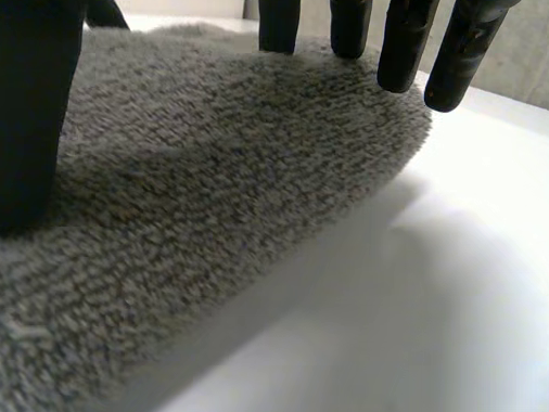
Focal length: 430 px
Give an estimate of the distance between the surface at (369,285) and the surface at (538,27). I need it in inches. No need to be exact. 21
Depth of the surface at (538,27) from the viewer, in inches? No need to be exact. 21
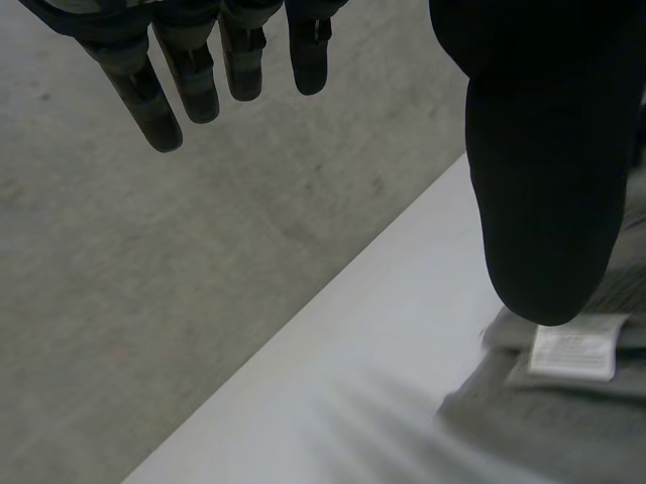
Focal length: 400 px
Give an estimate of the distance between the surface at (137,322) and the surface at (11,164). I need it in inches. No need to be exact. 11
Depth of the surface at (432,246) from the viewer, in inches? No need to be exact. 21
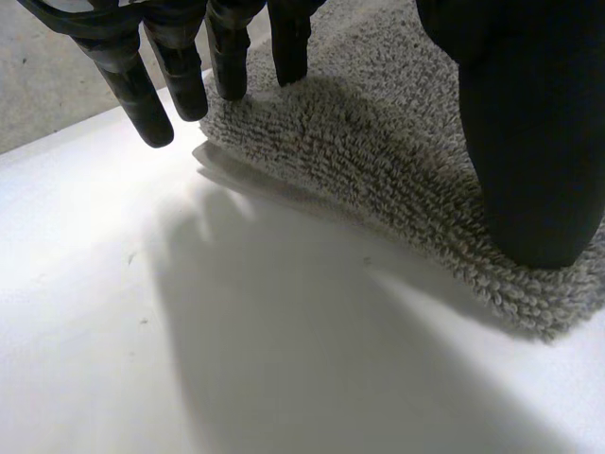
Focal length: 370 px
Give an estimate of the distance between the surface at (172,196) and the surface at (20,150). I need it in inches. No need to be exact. 13
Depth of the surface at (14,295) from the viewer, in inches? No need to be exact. 12
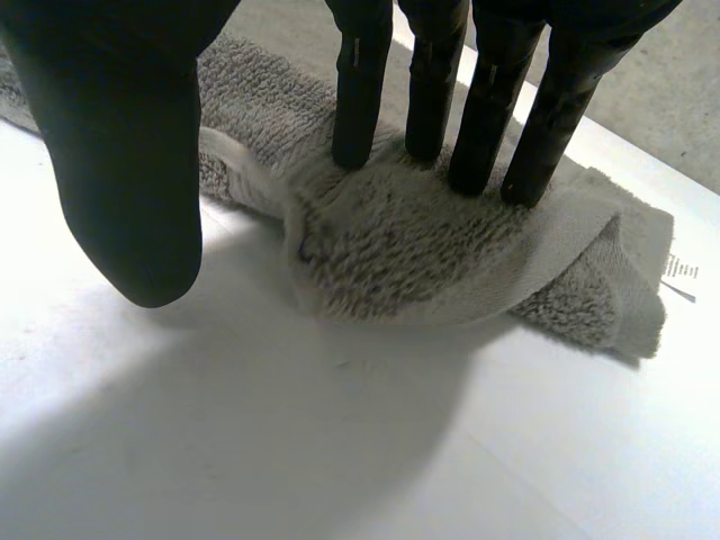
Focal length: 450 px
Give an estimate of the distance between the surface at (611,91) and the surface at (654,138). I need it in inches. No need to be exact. 3
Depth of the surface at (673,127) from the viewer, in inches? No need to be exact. 20
